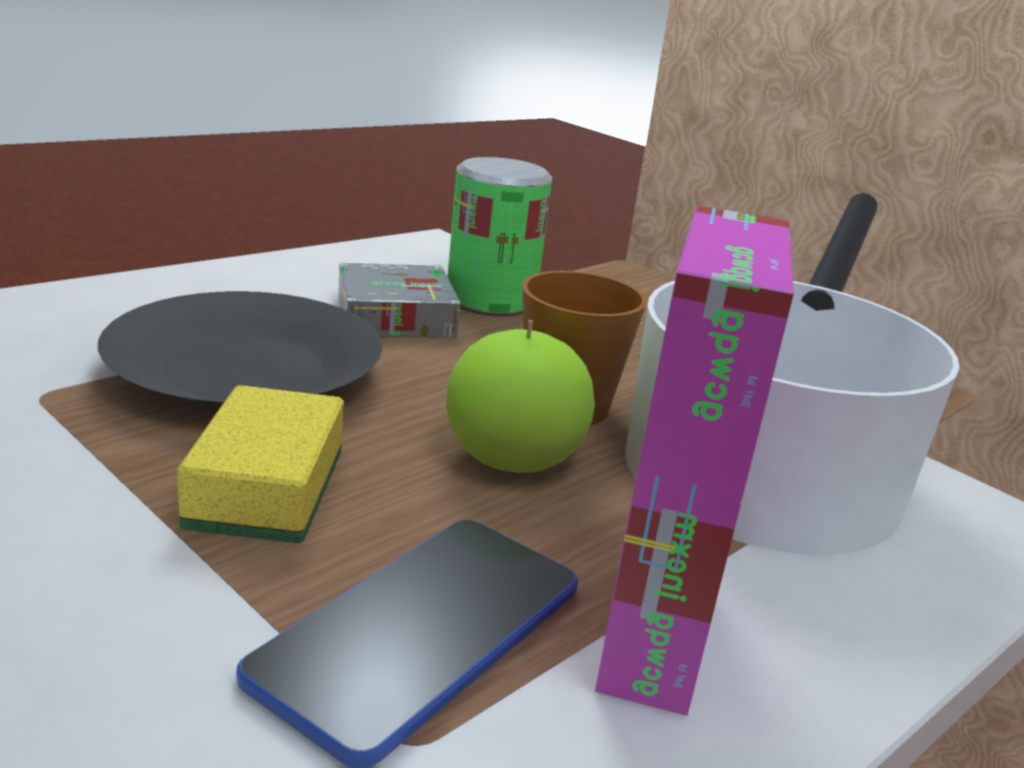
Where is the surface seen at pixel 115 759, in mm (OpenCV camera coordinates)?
(-140, 132, 343)

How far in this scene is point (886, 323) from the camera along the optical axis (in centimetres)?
59.0

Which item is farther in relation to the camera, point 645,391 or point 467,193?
point 467,193

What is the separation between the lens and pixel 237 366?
0.62 m

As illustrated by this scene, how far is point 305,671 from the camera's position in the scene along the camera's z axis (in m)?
0.38

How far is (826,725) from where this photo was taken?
0.40 meters

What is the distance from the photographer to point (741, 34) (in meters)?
1.01

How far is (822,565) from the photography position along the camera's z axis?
50.3 cm

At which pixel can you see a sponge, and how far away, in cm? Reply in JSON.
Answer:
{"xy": [261, 465], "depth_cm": 46.3}

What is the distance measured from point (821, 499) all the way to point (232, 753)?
0.30 m

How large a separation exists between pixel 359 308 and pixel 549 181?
17.7 centimetres

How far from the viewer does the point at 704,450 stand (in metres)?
0.34

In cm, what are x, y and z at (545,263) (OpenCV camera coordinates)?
(13.1, -47.2, 380.6)

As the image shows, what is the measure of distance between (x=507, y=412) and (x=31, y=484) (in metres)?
0.24

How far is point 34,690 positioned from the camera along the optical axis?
367 mm

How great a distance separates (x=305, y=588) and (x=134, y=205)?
3809mm

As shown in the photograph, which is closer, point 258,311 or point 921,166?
point 258,311

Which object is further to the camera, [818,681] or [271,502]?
[271,502]
